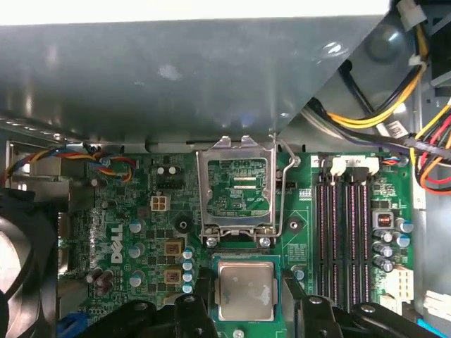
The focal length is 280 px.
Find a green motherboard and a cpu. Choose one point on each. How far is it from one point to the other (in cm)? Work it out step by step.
Green motherboard: at (141, 211), depth ≈ 18.9 cm
Cpu: at (246, 289), depth ≈ 15.3 cm
Gap across the image ≈ 7.9 cm
Depth gap = 18.9 − 15.3 = 3.6 cm
Total distance = √(gap across the image² + depth gap²) = √(7.9² + 3.6²) = 8.7 cm
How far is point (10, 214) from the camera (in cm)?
11.8
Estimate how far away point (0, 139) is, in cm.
14.5
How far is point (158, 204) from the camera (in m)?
0.180
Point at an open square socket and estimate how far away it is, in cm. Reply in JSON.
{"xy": [235, 186], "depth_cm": 18.9}
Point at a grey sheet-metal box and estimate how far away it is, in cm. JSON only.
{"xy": [176, 70], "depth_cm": 7.5}
